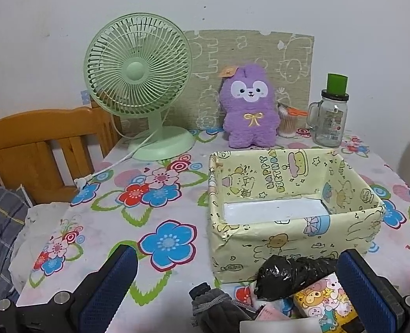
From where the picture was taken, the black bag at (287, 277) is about 7.9 inches away.
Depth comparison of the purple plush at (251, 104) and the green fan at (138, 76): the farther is the purple plush.
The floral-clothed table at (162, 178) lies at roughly 18.8 inches from the camera.
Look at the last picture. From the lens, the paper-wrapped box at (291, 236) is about 8.3 inches away.
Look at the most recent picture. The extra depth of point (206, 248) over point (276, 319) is 4.9 inches.
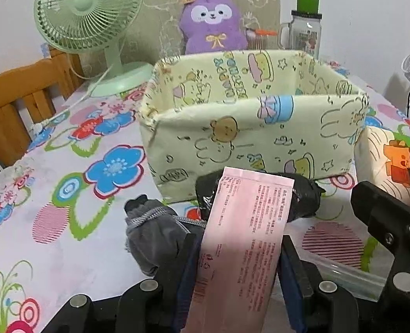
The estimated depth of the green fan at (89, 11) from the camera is 12.6 inches.
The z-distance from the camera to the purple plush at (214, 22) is 18.0 inches.
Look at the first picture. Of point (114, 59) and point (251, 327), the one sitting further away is point (114, 59).
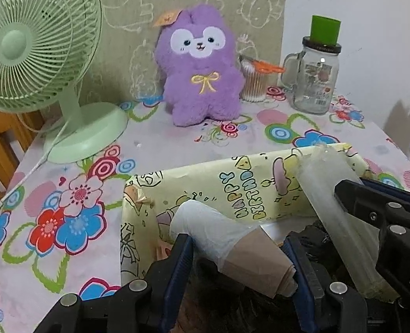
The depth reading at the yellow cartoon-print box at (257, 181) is 7.5 inches.
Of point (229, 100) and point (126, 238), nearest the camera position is point (126, 238).
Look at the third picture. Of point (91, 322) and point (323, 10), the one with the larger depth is point (323, 10).
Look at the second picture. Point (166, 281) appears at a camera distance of 3.1 inches.
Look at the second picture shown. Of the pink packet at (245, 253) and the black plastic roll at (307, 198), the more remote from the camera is the black plastic roll.
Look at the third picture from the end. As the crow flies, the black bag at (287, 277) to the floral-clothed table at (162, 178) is 13.0 inches.
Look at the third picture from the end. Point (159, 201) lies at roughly 16.3 inches from the camera.
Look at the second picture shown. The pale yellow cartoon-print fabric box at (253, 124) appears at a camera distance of 6.8 inches.
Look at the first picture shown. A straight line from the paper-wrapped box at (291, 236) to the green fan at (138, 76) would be 14.6 inches long.
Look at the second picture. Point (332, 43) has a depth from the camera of 22.6 inches.
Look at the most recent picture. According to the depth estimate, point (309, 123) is 15.6 inches from the camera.
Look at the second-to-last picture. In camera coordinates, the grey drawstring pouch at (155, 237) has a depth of 6.5 inches.
